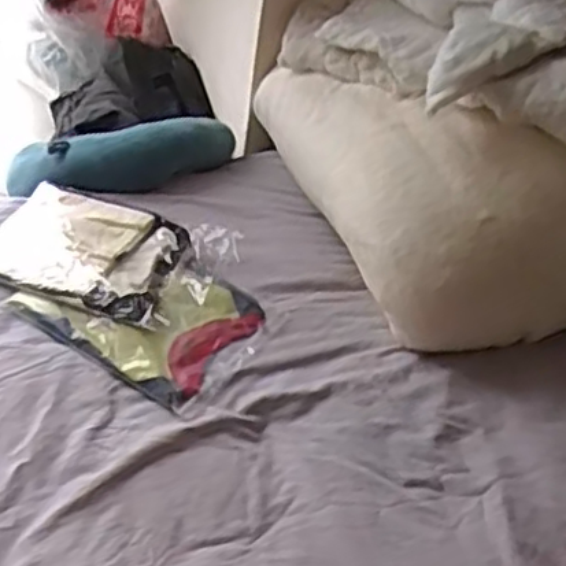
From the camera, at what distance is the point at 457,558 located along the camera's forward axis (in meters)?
0.889

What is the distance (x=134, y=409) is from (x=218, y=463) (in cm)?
12.0

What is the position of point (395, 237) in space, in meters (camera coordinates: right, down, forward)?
(0.131, -0.053, 1.038)

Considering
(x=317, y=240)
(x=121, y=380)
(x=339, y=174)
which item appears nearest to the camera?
(x=121, y=380)

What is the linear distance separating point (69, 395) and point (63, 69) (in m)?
0.960

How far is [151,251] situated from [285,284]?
0.188m

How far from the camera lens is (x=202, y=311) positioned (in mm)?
1097

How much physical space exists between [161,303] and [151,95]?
68.2 centimetres

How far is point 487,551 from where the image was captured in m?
0.899

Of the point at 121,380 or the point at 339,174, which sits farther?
the point at 339,174

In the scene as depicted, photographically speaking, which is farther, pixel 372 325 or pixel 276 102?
pixel 276 102

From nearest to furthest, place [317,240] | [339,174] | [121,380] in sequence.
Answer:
[121,380]
[339,174]
[317,240]

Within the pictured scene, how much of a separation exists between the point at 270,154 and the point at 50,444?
667 millimetres

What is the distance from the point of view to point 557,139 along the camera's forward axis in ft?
3.356

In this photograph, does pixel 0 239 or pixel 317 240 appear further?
pixel 317 240

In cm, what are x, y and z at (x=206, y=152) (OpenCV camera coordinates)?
(-12.2, -20.5, 135.4)

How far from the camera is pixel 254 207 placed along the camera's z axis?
129.4 cm

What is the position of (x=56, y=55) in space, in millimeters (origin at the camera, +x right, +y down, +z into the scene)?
(-461, -464, 1722)

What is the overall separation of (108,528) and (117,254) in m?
0.408

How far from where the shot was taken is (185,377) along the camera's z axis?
1.016m

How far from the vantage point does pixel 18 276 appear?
1.093 metres

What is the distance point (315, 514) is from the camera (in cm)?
90.9

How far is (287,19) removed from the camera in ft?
4.470
